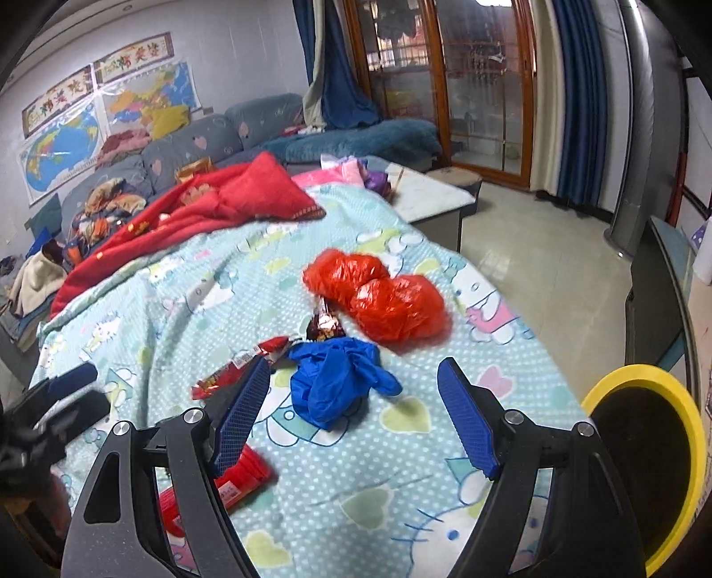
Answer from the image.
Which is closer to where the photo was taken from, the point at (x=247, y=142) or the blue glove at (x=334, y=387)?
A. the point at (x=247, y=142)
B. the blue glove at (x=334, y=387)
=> B
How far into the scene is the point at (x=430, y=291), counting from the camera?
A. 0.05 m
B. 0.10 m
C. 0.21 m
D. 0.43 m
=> C
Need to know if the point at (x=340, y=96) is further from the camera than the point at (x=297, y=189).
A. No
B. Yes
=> B
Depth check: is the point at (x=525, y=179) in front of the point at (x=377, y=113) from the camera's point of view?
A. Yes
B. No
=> A
